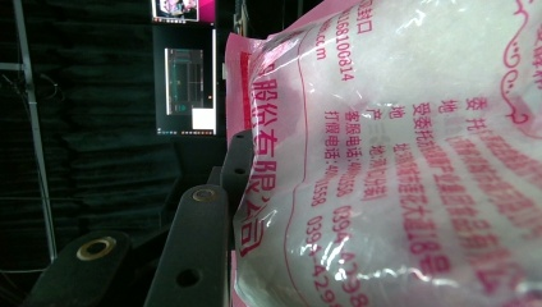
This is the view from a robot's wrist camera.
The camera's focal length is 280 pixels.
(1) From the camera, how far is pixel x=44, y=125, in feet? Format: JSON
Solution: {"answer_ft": 6.8}
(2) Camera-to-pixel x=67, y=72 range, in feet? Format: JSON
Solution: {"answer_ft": 6.6}
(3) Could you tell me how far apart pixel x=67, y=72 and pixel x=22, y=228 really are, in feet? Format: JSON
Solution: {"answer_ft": 4.4}
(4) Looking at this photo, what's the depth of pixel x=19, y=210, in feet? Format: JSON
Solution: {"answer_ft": 7.2}
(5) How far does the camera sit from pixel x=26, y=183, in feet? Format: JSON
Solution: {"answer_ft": 7.1}
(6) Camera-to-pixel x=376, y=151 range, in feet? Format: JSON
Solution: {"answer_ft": 0.3}
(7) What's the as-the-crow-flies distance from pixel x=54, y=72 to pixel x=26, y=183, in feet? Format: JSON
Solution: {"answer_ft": 3.0}
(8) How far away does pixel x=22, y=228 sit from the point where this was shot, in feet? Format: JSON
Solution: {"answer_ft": 7.3}
